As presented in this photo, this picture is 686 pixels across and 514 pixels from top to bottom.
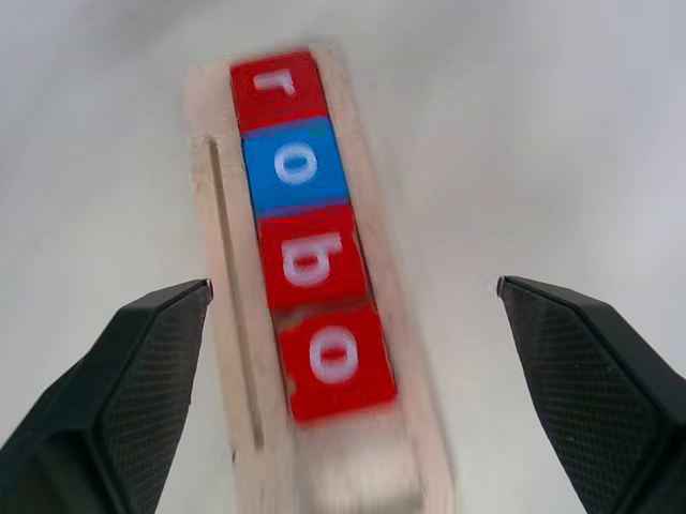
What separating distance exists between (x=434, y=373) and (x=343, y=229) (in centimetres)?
5.3

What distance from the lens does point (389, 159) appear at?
151 millimetres

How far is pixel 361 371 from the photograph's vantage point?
12.0cm

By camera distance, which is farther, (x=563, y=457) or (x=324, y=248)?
(x=324, y=248)

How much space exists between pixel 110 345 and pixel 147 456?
1.9 cm

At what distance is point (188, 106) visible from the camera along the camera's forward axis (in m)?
0.162

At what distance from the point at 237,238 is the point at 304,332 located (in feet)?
0.139

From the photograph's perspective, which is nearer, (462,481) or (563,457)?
(563,457)

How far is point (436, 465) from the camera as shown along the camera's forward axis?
124mm

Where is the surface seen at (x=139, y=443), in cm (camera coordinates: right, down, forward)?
(-3.1, 2.9, 6.5)

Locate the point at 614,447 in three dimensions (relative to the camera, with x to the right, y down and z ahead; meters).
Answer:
(0.042, 0.029, 0.064)

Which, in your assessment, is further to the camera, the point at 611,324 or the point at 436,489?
the point at 436,489

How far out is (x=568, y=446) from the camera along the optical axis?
0.248 feet

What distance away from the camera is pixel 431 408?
0.127 metres

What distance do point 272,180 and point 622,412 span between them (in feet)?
0.365

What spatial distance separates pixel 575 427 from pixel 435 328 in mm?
62

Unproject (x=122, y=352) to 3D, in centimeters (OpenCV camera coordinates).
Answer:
(-3.3, 1.5, 6.5)

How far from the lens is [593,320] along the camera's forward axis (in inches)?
2.78

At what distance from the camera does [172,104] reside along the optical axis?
0.543 ft

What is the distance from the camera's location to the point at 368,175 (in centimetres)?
14.6

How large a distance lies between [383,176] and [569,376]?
9.3 centimetres
